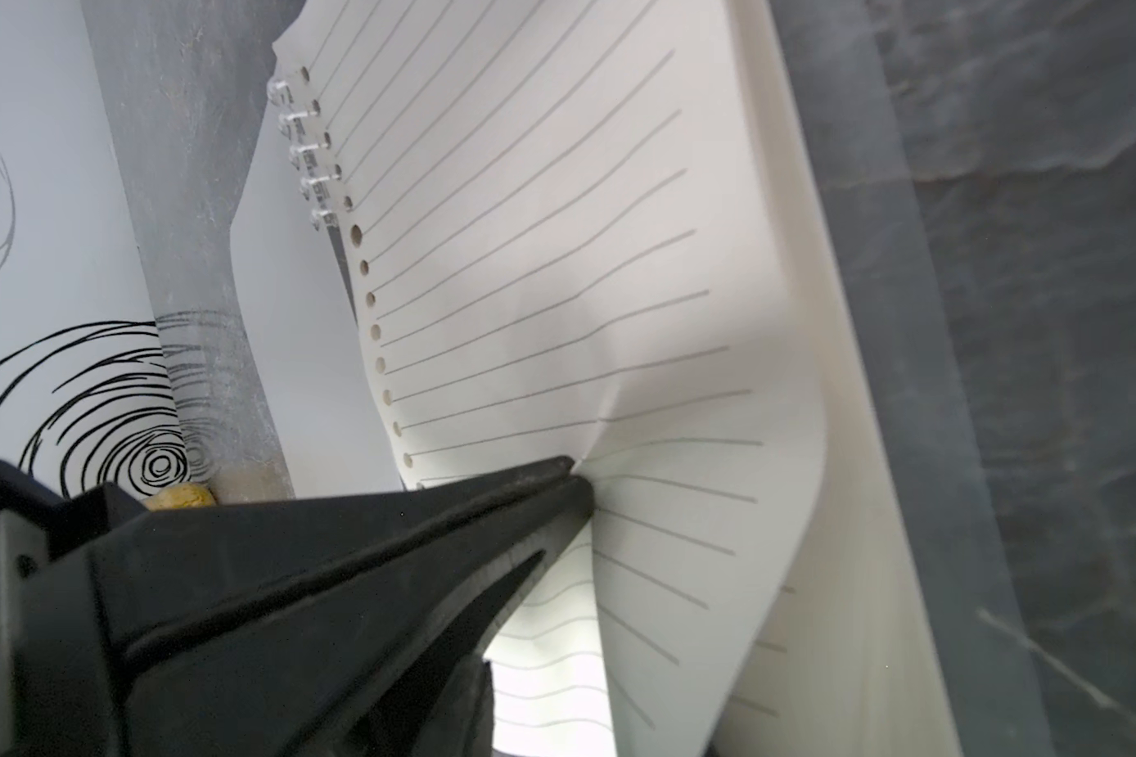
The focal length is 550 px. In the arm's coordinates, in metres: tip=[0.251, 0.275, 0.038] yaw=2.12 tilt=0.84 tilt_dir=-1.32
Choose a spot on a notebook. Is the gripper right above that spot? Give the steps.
Notebook: pixel (531, 127)
Going straight down, the gripper lands at: (626, 634)
Offset right in the image: about -0.033 m
Offset up in the image: about 0.089 m
Image right, in the arm's axes = (cos(yaw), sin(yaw)) = (cos(2.12), sin(2.12)) = (-0.522, 0.853)
Image up, in the arm's axes = (-sin(yaw), cos(yaw)) = (-0.853, -0.522)
Move = offset right * image right + offset up * image up = -0.033 * (-0.522, 0.853) + 0.089 * (-0.853, -0.522) = (-0.059, -0.075) m
Target = tip + move = (0.251, 0.275) + (-0.059, -0.075) = (0.192, 0.200) m
Distance to move = sqrt((-0.059)^2 + (-0.075)^2) = 0.095 m
Lined up (within 0.02 m)? 0.095 >= 0.02, so no
